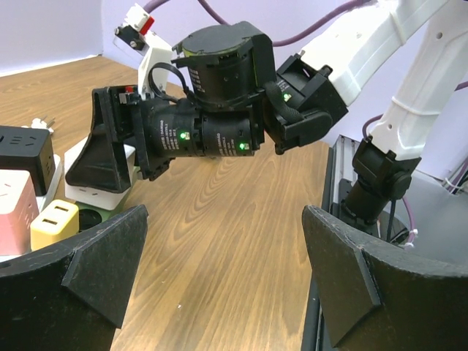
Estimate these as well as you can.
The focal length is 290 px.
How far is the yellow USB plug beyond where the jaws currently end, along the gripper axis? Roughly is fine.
approx. 5 cm

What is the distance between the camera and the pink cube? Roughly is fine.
approx. 26 cm

